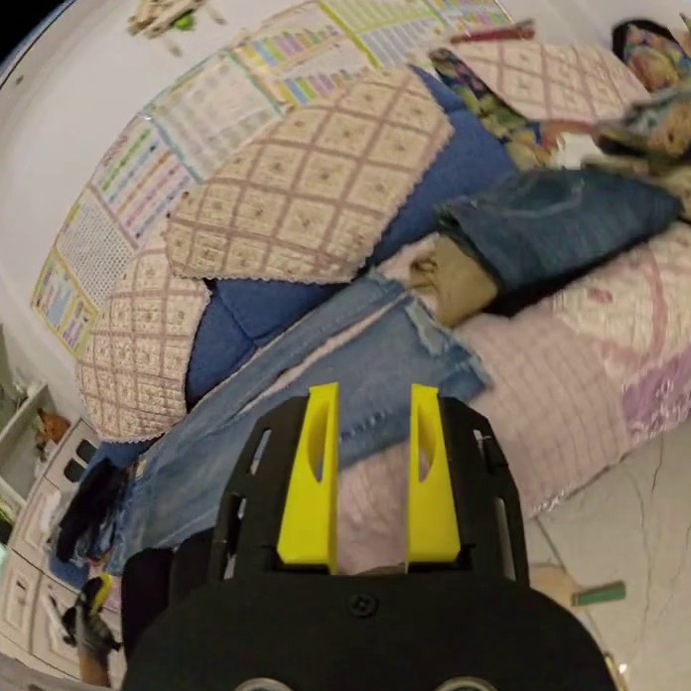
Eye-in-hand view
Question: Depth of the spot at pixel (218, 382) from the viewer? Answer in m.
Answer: 1.279 metres.

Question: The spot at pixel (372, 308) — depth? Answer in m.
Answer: 0.788 metres.

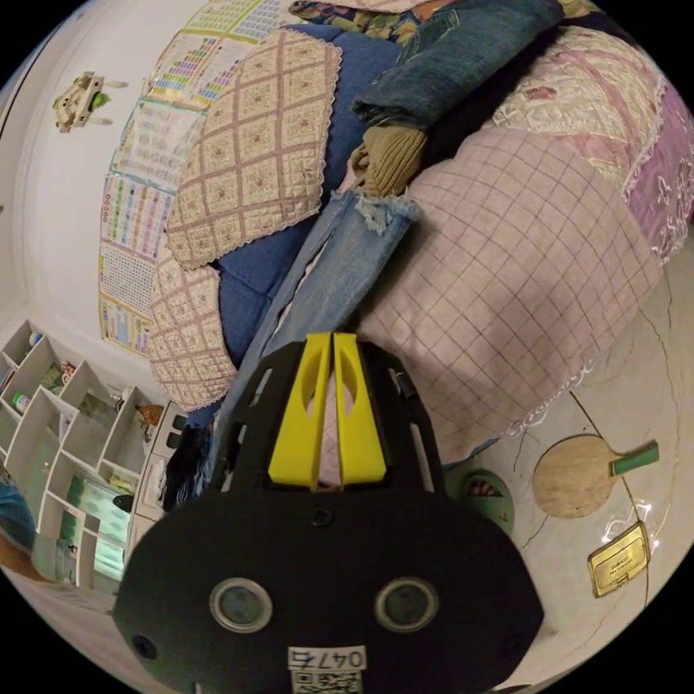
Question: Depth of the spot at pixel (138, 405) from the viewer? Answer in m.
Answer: 2.038 metres.

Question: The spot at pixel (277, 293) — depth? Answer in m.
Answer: 1.120 metres.

